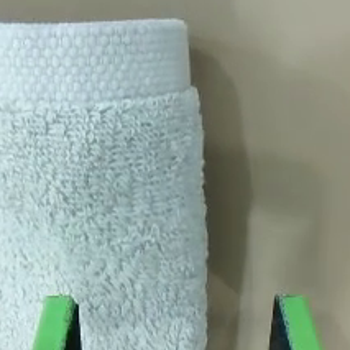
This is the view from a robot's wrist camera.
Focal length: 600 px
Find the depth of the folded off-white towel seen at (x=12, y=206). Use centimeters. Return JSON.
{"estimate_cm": 15.4}
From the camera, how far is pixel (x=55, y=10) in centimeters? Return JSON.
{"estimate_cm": 18.0}
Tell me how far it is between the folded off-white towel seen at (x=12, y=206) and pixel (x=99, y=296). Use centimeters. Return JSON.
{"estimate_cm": 3.4}
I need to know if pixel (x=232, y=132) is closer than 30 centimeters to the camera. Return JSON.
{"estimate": true}
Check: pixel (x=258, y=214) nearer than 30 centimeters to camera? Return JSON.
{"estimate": true}
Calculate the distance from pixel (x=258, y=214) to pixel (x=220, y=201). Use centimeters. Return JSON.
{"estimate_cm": 1.2}
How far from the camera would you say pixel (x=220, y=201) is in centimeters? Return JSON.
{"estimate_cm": 17.4}
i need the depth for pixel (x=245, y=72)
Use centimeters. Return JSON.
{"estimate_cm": 16.2}
